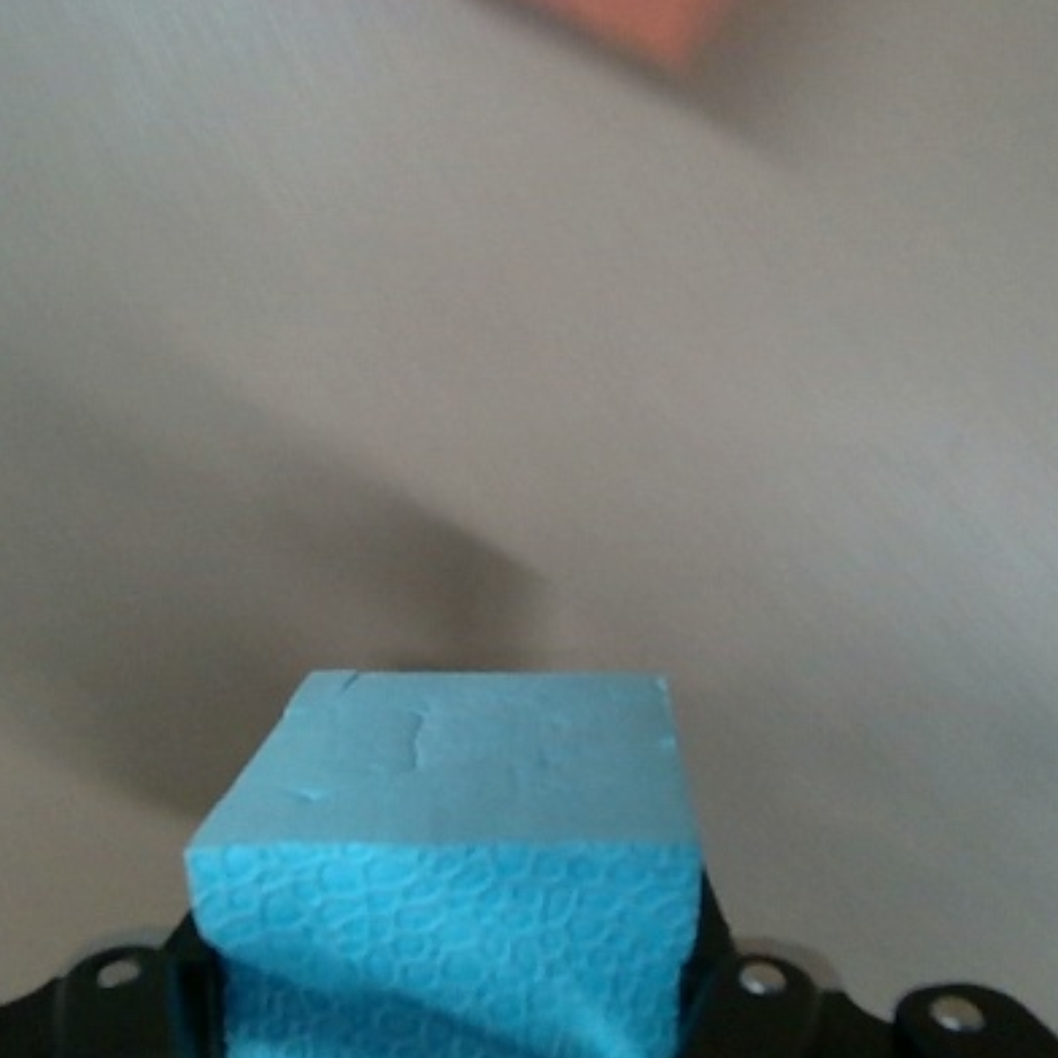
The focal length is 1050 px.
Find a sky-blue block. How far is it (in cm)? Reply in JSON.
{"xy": [449, 870], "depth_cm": 11.5}
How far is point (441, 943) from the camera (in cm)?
11.6
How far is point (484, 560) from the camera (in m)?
0.211
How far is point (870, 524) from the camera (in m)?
0.212
